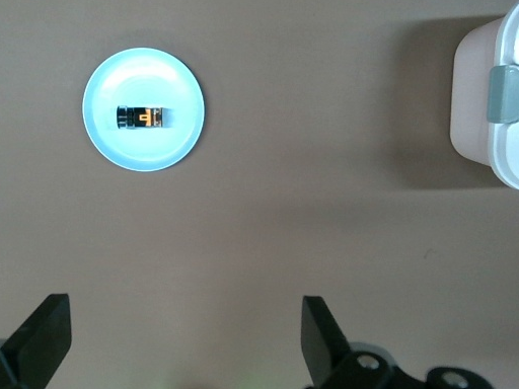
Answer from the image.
Am I right that the light blue plate at pixel x=137, y=78 is wider than 4 in? Return a boolean.
true
I'd like the distance from the camera to the light blue plate at pixel x=137, y=78. Measure in inches. Just the number.
23.4
